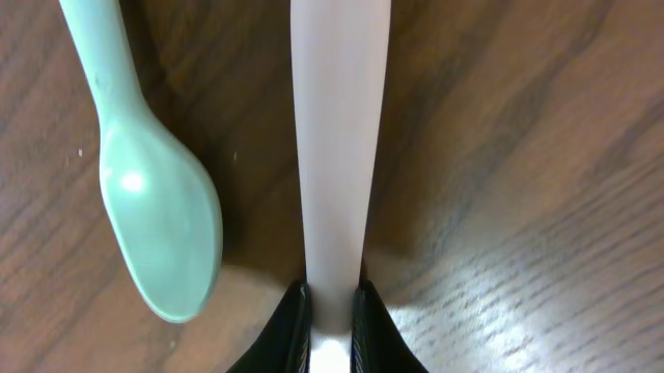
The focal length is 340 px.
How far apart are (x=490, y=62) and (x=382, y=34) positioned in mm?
26

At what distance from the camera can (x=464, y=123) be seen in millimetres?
82

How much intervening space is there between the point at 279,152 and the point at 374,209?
0.030 m

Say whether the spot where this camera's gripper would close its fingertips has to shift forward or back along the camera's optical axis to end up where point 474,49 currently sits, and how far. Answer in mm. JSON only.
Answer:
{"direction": "back", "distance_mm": 17}

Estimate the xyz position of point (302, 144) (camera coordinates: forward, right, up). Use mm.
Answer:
(85, -7, 10)

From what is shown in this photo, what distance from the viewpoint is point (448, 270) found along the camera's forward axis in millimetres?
93

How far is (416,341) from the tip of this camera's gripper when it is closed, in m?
0.029

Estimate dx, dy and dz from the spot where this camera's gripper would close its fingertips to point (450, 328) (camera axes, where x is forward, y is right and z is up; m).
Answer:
(0.002, 0.036, -0.007)

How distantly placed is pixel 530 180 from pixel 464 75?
0.102 ft

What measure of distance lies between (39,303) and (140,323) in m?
0.038

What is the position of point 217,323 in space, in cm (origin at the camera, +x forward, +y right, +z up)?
(10.8, -3.6, -4.5)

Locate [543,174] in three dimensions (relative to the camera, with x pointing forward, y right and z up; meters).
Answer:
(0.083, 0.053, 0.003)

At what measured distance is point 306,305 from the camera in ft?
0.265

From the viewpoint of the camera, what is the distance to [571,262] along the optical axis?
87 millimetres

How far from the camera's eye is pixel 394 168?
87mm

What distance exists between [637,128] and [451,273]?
0.055 meters

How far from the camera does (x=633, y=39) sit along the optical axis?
0.073 meters

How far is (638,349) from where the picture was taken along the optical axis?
9.1 cm

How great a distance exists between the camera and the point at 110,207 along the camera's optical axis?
8.9 cm

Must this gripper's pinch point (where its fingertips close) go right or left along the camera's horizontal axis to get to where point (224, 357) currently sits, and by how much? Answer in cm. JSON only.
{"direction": "left", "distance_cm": 3.5}

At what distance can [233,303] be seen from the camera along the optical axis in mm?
105

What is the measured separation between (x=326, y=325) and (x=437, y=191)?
0.143 ft
